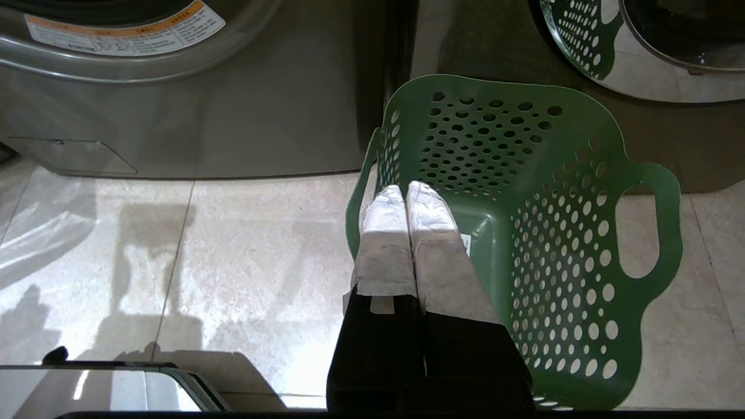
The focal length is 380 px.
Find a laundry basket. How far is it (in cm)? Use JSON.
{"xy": [559, 233], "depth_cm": 54.0}
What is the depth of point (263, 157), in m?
0.674
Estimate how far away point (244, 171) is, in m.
0.714
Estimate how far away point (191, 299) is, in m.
0.661
